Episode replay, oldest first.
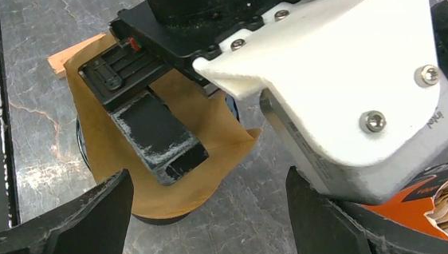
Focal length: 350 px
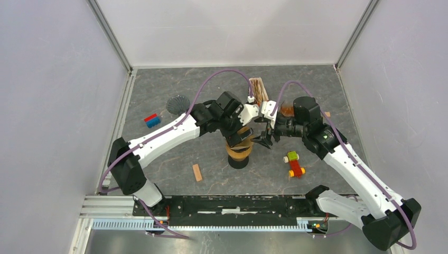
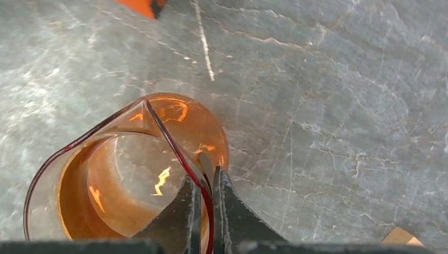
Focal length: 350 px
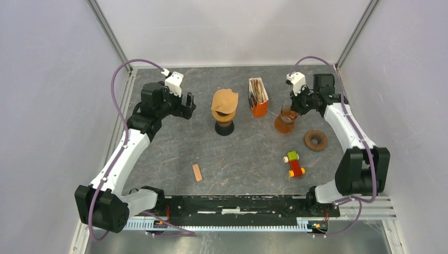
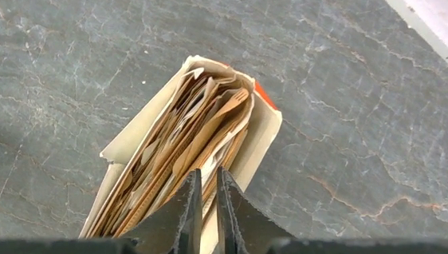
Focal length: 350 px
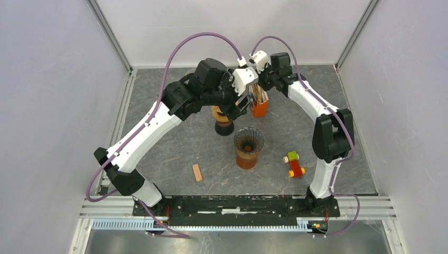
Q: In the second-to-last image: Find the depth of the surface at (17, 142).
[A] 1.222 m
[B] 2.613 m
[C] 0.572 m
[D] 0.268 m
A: D
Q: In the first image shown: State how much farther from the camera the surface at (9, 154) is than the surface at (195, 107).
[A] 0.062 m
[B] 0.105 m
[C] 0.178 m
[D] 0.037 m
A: C
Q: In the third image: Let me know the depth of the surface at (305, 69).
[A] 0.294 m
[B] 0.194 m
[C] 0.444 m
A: A
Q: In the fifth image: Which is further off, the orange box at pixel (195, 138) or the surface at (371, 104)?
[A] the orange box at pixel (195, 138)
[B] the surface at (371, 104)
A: B
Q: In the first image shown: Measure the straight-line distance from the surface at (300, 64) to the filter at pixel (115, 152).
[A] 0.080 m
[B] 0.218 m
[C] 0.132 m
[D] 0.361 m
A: C
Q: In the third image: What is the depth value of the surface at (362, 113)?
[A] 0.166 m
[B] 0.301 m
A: B
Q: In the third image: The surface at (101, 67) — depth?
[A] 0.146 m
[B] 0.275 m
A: B
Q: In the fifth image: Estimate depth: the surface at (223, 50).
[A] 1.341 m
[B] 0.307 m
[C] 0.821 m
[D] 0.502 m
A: B
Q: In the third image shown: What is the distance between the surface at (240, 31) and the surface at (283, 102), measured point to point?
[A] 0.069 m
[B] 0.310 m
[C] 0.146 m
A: A
